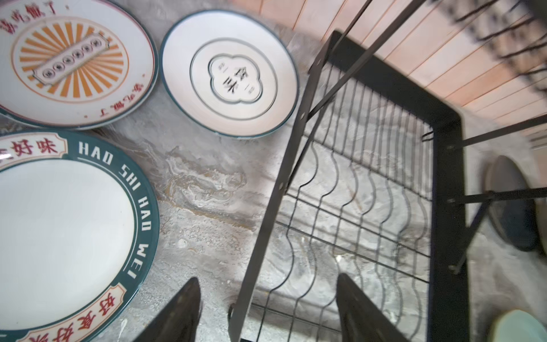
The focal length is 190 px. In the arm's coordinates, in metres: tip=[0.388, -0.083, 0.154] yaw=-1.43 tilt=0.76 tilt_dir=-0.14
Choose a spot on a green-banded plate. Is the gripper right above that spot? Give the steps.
Green-banded plate: at (64, 237)
Where the gripper would land: (233, 253)
Error right in the image ≈ -0.170 m
Error up in the image ≈ 0.021 m
Image right, in the arm's axes = (cos(yaw), sin(yaw)) = (cos(-1.43), sin(-1.43)) = (0.140, -0.990)
Image up, in the arm's axes = (-sin(yaw), cos(yaw)) = (0.990, 0.140)
Move = error right × image right + error up × image up = -0.170 × (0.140, -0.990) + 0.021 × (0.990, 0.140) = (-0.003, 0.171) m
New position = tip + move = (0.388, -0.083) + (-0.003, 0.171) = (0.385, 0.088) m
Length of the move = √((-0.003)² + 0.171²) = 0.171 m
Lined up (within 0.02 m)? 0.171 ≥ 0.02, so no
